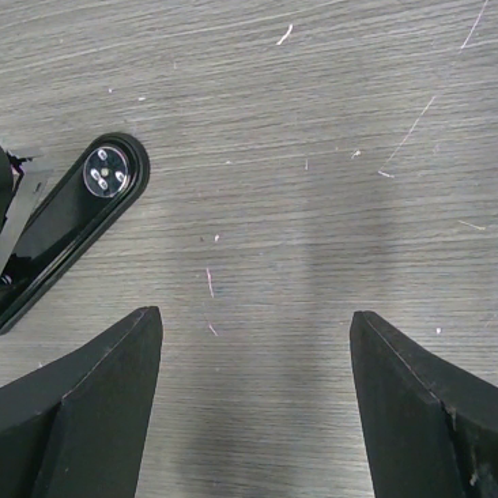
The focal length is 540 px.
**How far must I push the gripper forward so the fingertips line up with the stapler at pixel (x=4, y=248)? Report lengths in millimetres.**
99 millimetres

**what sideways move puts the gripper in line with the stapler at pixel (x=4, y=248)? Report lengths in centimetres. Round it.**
13 centimetres to the left

